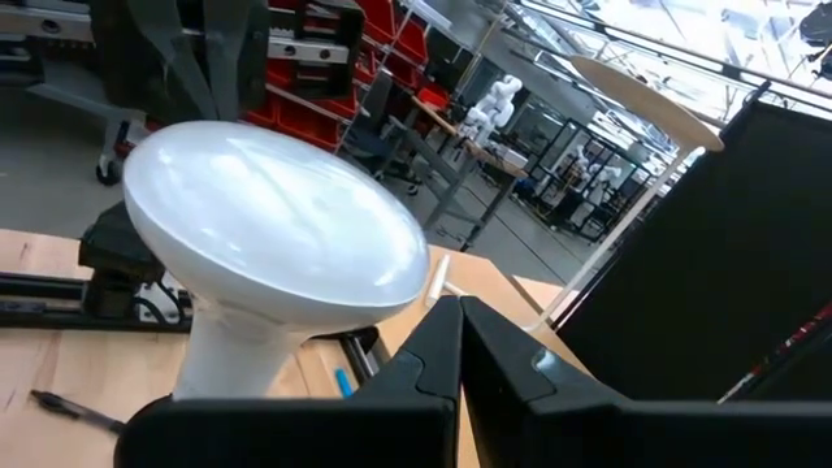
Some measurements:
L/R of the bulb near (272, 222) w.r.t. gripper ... left
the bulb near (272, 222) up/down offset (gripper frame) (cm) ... up: 2.3
